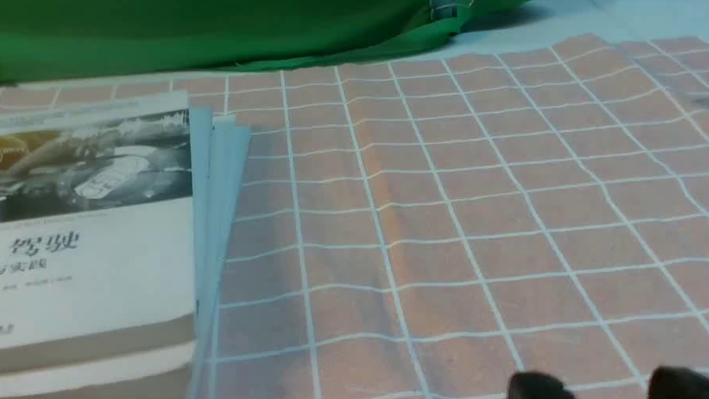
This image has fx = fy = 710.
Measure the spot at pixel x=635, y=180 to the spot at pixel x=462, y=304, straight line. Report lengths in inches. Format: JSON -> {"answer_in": 5.3}
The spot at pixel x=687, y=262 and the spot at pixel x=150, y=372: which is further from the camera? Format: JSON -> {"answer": "spot at pixel x=687, y=262"}
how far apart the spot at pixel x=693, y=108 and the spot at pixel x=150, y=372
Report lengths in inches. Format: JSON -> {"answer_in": 13.9}
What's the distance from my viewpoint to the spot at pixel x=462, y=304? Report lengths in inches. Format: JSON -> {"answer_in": 13.0}
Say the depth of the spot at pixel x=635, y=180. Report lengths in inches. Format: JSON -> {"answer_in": 15.5}
